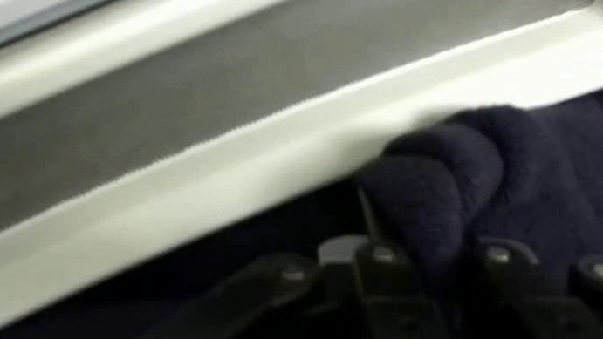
**Pixel <385, 330> is how far from pixel <524, 25> (mm)? Answer in JSON.**
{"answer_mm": 121}

**need distance pixel <93, 251> to pixel <291, 90>
Give it in mm. Answer in JSON.**
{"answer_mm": 68}

**Pixel <385, 330> is how far from the camera (mm)? Answer in JSON.**
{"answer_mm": 97}

**Along the viewing direction, how far away is pixel <524, 25> (mm)? Answer in JSON.**
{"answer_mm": 184}

**Hey, which is nearer the camera, pixel <291, 90> or pixel <293, 276>? Answer in JSON.**
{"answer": "pixel <293, 276>"}

**Depth estimate for pixel <93, 251>, please. Give it in mm. Answer in JSON.**
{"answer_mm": 164}

**What depth does the camera see pixel <368, 99> at (mm)? Answer in JSON.**
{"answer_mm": 175}

